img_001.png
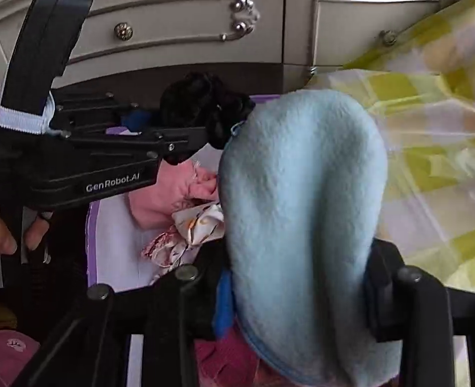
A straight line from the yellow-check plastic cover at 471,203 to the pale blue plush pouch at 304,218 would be 26.8cm long.
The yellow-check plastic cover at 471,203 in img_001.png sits 25.1cm from the camera.
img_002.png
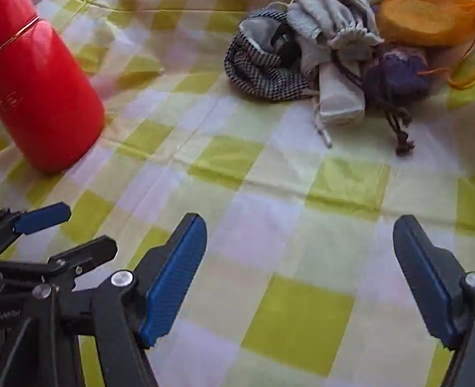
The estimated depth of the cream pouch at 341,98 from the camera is 24.8cm.
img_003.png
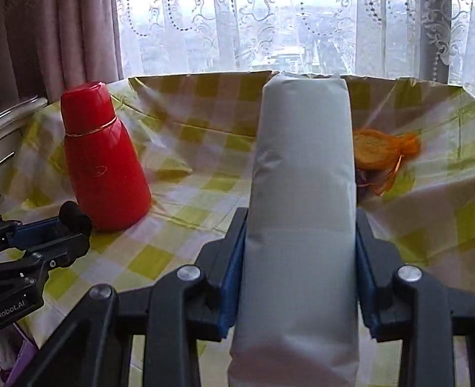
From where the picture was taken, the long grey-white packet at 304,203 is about 10.2cm away.
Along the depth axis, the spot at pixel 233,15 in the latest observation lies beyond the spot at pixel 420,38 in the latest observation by 14.9cm.
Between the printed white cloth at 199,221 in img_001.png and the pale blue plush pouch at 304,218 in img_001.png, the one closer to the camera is the pale blue plush pouch.
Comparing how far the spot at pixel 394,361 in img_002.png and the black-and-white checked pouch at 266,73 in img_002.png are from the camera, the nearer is the spot at pixel 394,361 in img_002.png.
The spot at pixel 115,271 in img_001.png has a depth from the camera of 30.8cm.
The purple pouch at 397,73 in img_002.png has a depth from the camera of 23.0cm.
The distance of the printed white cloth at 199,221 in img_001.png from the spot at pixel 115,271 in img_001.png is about 11.1cm.
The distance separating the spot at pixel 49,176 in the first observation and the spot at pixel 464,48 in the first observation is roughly 46.4cm.
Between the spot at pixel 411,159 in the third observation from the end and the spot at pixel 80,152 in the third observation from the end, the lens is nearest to the spot at pixel 80,152 in the third observation from the end.
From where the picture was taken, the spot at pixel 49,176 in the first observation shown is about 13.2cm away.
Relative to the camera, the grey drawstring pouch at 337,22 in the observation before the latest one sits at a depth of 23.8cm.
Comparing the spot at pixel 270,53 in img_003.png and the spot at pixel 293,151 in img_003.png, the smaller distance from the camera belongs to the spot at pixel 293,151 in img_003.png.
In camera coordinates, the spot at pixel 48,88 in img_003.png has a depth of 60.3cm.
